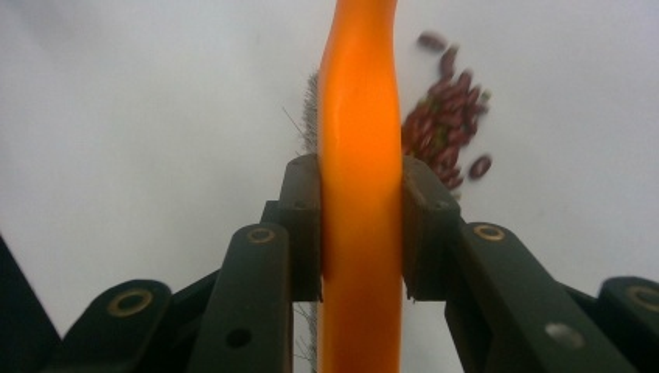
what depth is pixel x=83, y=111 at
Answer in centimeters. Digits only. 22.5
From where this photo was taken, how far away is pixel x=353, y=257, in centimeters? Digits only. 8.5
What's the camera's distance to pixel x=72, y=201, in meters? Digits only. 0.216
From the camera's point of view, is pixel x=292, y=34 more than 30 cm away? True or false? False.
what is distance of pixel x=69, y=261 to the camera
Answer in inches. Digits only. 8.3
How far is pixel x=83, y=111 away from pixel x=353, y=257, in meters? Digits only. 0.231
